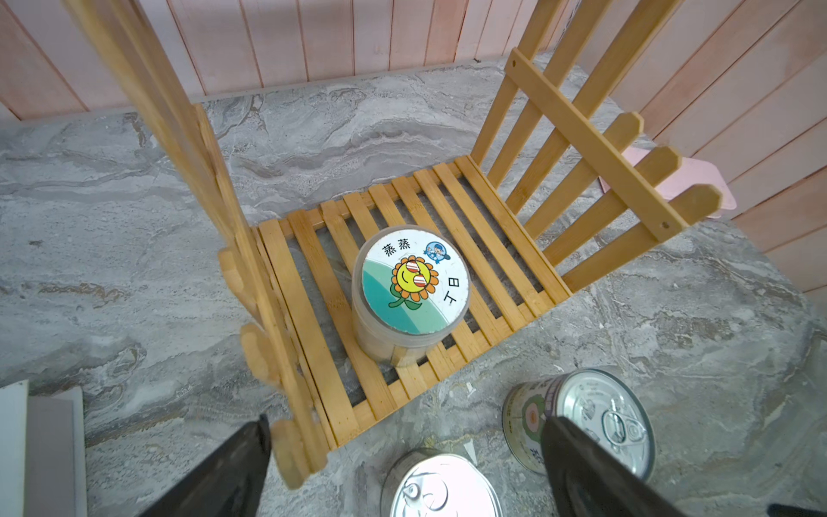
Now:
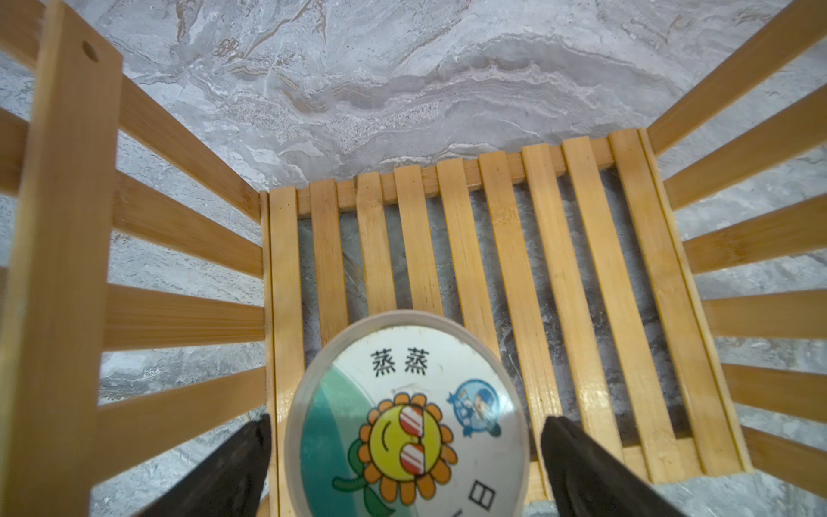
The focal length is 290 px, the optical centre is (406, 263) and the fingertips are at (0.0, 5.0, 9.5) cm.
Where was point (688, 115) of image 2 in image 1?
[483, 142]
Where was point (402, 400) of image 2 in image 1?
[404, 261]
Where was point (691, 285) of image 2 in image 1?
[516, 220]
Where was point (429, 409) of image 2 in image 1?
[418, 259]
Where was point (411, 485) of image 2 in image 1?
[424, 291]
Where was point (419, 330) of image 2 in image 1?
[399, 232]
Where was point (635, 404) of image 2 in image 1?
[515, 285]
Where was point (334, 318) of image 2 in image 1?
[333, 294]
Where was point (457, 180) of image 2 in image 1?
[384, 195]
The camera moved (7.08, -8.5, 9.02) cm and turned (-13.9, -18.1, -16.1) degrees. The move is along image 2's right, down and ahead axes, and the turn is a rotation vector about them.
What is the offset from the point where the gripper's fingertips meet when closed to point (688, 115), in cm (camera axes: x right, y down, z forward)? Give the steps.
Same point in image 1: (483, 142)
Lens distortion: small, but non-square pixels can throw off triangulation
Depth by eye ≈ 17.2 cm
Right of the camera ≈ 16.8 cm
Down from the camera ≈ -8.3 cm
Offset = (right, down, depth) - fingertips = (16.8, -8.3, 17.2) - (0.0, 5.0, 9.5) = (16.8, -13.3, 7.7) cm
Would the fingertips close on that exact spot? no
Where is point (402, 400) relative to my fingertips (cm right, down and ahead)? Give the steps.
Same point in image 1: (404, 261)
Lens distortion: small
Corrected for the turn = (404, 261) rotated by (13.9, 18.1, 16.1) degrees = (510, 201)
Parallax in y = 201 - 400 = -199 px
Pixels from centre = 201 - 263 = -62 px
Depth = (focal length · move down - pixels from centre · move ahead) / parallax = (290 · (-8.5) - (-62) · 9.02) / (-199) = (-2465 - (-559.24)) / (-199) = -1905.76 / (-199) = 9.6 cm
Right of the camera ≈ -0.1 cm
Down from the camera ≈ 4.2 cm
Offset = (right, down, depth) - fingertips = (-0.1, 4.2, 9.6) - (0.0, 5.0, 9.5) = (-0.1, -0.8, 0.1) cm
Would the fingertips close on that exact spot? yes
